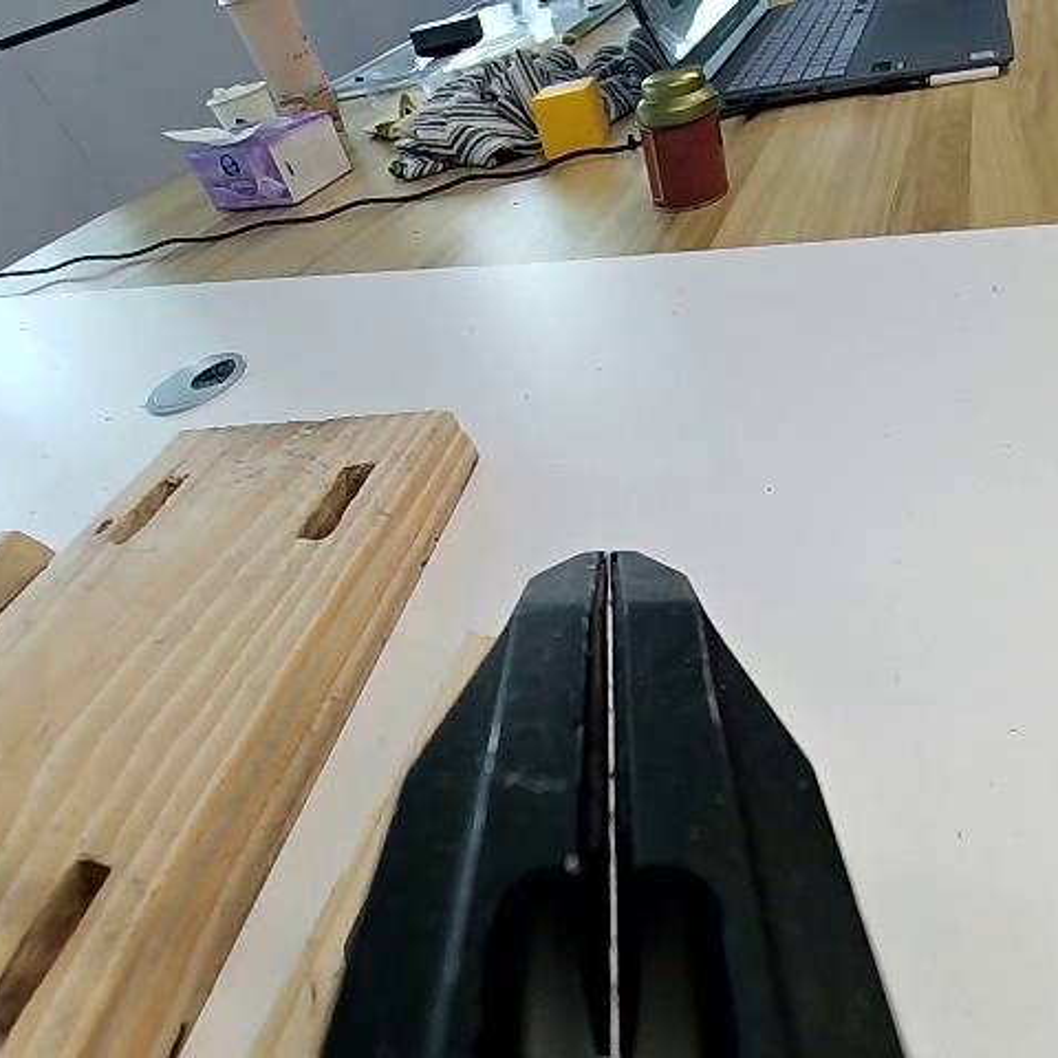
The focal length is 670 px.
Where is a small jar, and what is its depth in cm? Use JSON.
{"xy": [679, 111], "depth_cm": 39.5}
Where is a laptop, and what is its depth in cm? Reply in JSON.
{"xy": [807, 49], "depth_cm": 55.3}
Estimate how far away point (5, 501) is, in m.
0.339
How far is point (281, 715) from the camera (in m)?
0.176
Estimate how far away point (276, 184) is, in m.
0.656
